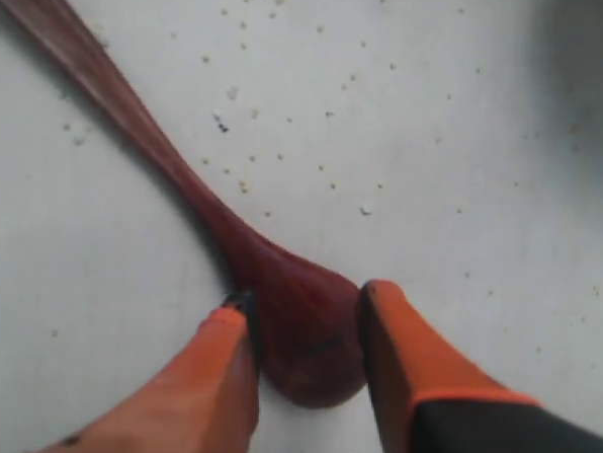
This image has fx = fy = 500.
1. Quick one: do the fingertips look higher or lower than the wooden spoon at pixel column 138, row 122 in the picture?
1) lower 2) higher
1)
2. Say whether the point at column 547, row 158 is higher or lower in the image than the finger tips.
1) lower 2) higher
2)
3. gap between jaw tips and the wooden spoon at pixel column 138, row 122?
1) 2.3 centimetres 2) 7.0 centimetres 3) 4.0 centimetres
2)
